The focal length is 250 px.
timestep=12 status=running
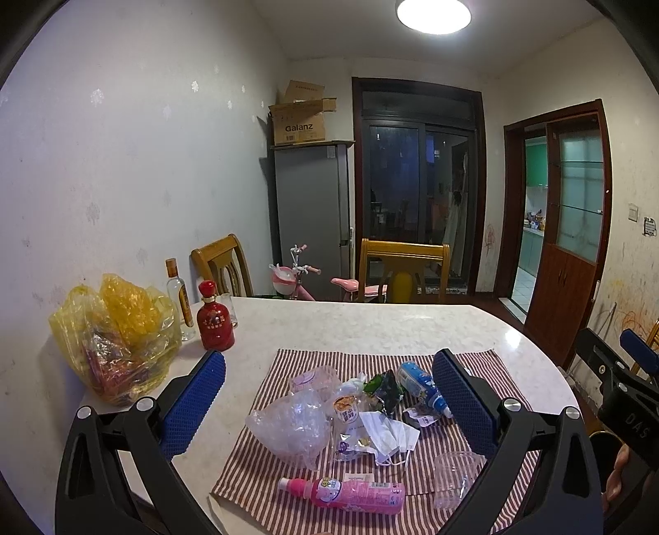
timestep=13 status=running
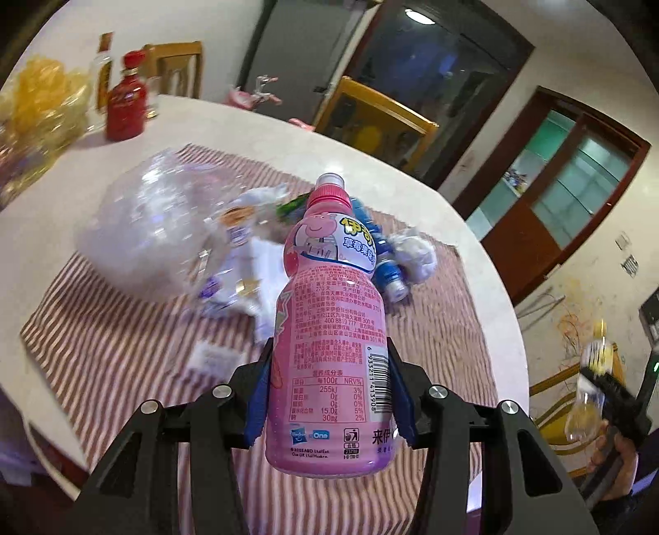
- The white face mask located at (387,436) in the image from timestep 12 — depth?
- 14.3 inches
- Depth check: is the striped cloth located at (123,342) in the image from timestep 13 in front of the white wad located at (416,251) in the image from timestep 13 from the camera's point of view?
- Yes
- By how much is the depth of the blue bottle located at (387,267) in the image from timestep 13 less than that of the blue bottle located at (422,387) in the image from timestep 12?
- 5.8 inches
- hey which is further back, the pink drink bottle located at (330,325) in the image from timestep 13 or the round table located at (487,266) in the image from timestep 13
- The round table
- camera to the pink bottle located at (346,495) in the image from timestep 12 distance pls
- 9.4 inches
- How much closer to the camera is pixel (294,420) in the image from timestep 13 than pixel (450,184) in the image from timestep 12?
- 99.8 inches
